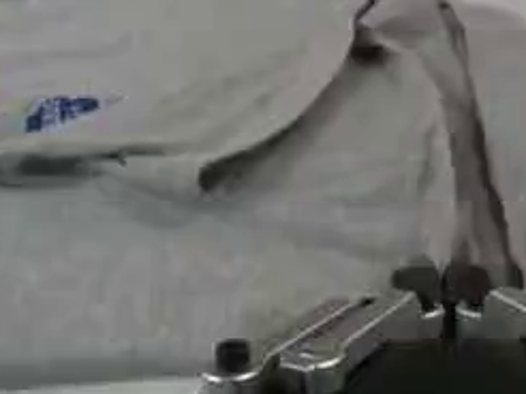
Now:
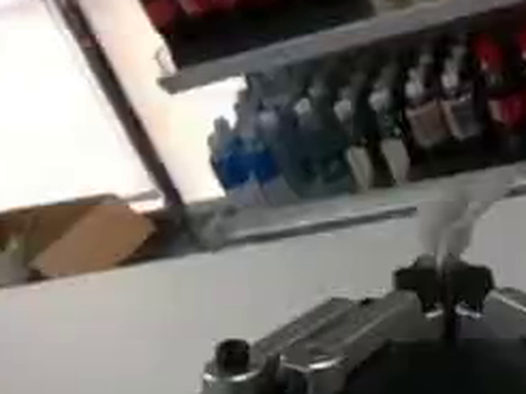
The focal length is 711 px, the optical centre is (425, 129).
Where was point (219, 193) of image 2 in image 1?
out of view
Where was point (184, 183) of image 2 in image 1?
out of view
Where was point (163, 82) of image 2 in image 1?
out of view
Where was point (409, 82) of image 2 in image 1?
out of view
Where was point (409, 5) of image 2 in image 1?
out of view
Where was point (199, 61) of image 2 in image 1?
out of view
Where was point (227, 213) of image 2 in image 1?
out of view
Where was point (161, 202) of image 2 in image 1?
out of view
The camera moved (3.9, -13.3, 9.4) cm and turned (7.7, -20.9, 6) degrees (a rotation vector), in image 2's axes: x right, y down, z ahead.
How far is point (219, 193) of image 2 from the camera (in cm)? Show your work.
In image 1: out of view, so can't triangulate
Depth by eye: about 233.3 cm
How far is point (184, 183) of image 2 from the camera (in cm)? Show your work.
In image 1: out of view, so can't triangulate
Depth by eye: about 233.5 cm
